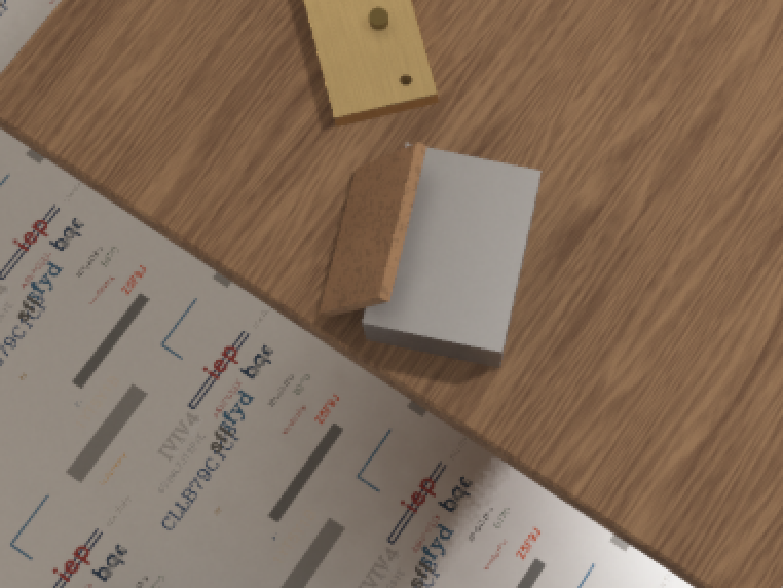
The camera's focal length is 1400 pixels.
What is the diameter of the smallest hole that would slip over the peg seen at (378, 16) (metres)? 0.013 m
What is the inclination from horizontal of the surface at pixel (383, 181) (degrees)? 57 degrees
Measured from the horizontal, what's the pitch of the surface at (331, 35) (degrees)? 0 degrees
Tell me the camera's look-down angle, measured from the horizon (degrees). 73 degrees
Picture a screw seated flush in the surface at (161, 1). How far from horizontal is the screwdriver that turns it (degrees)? 90 degrees
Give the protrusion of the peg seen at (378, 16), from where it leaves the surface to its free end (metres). 0.007 m
